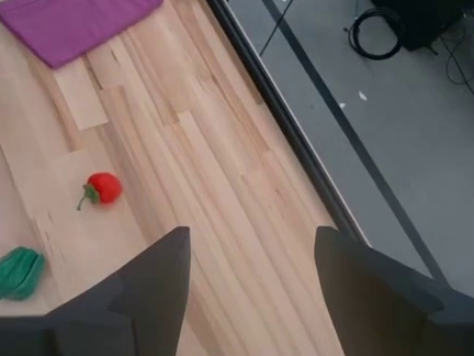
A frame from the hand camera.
You point straight at the green toy located at <13, 274> after moving 22.6 centimeters to the left and 16.3 centimeters down.
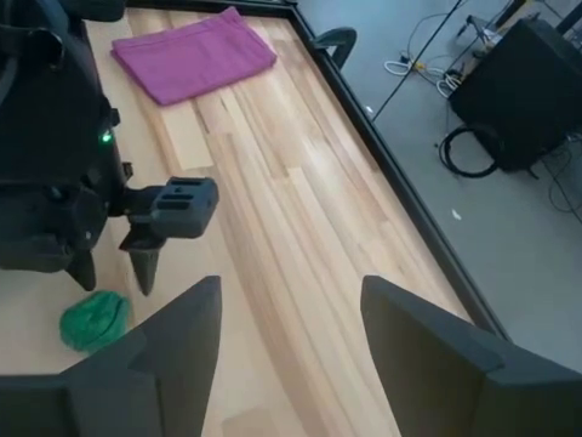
You point straight at the green toy located at <95, 321> after moving 14.3 centimeters to the left and 13.0 centimeters down.
